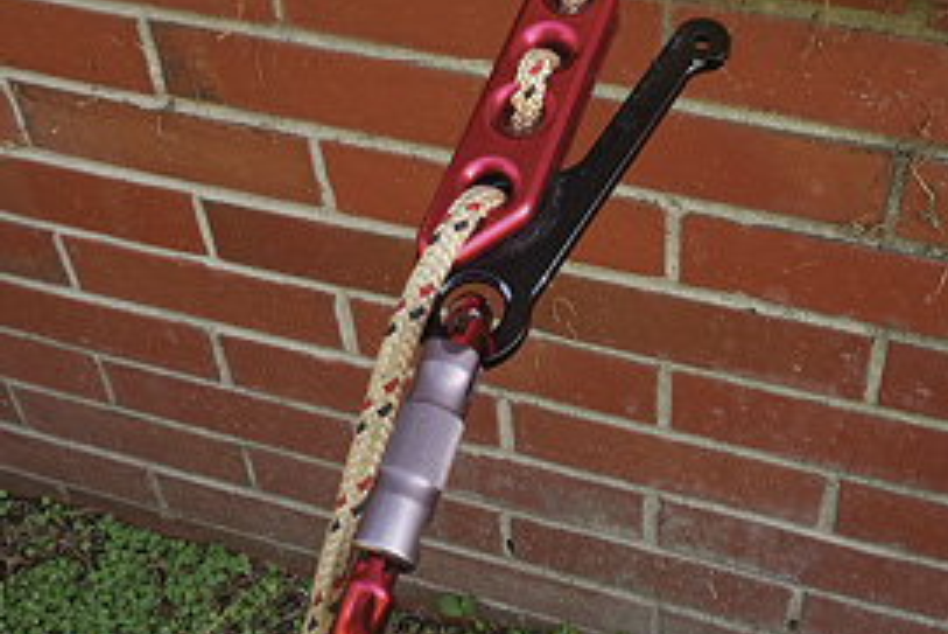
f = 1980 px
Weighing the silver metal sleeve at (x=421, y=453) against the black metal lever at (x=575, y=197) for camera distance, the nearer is the silver metal sleeve.
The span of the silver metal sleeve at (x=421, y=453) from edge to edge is 1.8 centimetres.
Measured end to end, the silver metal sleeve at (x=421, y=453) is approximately 6.0 centimetres.
